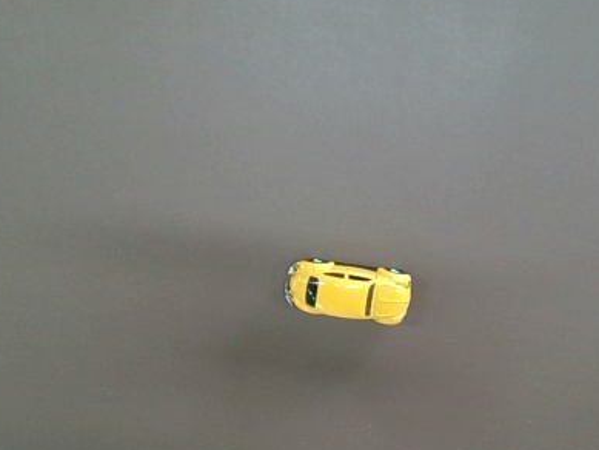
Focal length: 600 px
Input: Tell me the distance from the viewpoint to the car located at (348, 293). I need it in metres. Roughly is fine. Number only.
Output: 0.50
Input: What's the distance to point (273, 419) from the camera position? I need it in metres. Roughly is fine. Number only.
Output: 0.56
Input: Let me know the depth of point (148, 202). I need it in metres. Roughly is fine. Number only.
Output: 0.53
Input: How far does the camera sit from point (362, 134)? I need it in metres. Roughly is fine. Number only.
Output: 0.51
Input: Please report the distance between the lens and point (552, 364). I need it in metres. Roughly is fine. Number only.
Output: 0.54
